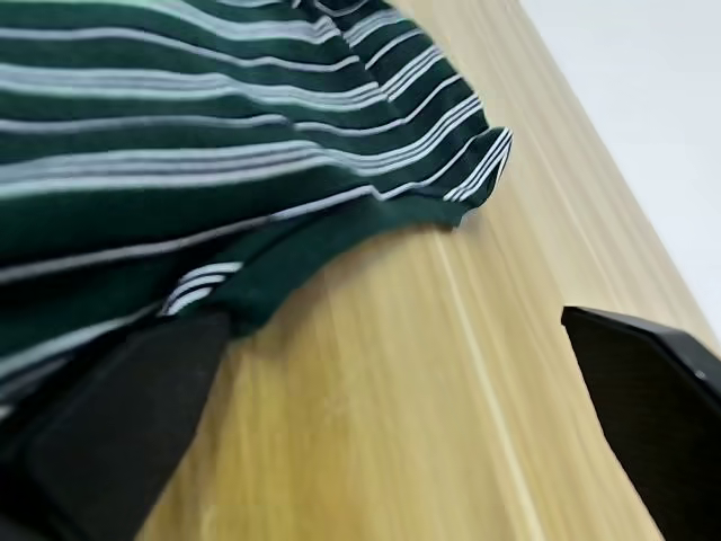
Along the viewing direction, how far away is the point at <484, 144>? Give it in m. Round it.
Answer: The camera is 0.24 meters from the point at <484, 144>.
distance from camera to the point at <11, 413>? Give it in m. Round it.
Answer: I'd estimate 0.05 meters.
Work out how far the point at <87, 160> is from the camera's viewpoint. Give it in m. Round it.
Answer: Approximately 0.11 meters.
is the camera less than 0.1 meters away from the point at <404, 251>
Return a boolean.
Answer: false
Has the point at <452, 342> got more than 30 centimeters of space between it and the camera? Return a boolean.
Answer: false
